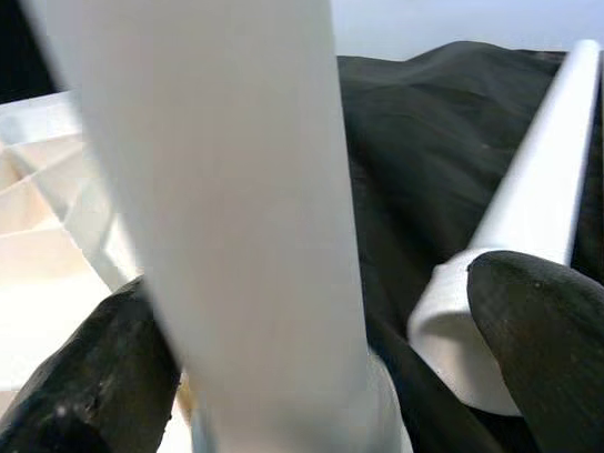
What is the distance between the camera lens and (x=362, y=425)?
0.08 m

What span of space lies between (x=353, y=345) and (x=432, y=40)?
414 mm

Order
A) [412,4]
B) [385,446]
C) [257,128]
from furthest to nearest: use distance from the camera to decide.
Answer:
[412,4] > [385,446] > [257,128]

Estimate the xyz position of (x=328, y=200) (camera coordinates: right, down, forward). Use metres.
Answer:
(0.004, -0.004, 0.062)

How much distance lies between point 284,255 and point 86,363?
3.2 centimetres

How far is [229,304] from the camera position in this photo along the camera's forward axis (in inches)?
2.44

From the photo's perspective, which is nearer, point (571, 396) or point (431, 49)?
point (571, 396)

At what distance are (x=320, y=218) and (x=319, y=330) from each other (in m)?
0.02

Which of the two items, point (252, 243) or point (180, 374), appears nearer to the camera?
point (252, 243)

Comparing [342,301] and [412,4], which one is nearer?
[342,301]

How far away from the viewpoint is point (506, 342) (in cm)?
8.4

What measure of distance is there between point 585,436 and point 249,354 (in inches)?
1.97

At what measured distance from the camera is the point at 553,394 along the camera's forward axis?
0.07 metres

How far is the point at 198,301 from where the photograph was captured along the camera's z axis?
0.209ft

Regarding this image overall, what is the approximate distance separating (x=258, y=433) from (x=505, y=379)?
0.153 feet

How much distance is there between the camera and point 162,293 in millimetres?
68

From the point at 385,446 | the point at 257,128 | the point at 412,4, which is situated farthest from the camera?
the point at 412,4

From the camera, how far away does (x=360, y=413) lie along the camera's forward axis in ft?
0.25

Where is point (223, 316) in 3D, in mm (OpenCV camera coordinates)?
(-11, 13, 63)

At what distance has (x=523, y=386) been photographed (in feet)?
0.26

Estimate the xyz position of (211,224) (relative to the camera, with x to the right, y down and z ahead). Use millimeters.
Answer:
(-12, 0, 57)

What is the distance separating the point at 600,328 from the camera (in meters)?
0.06

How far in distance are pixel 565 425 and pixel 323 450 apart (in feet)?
0.12
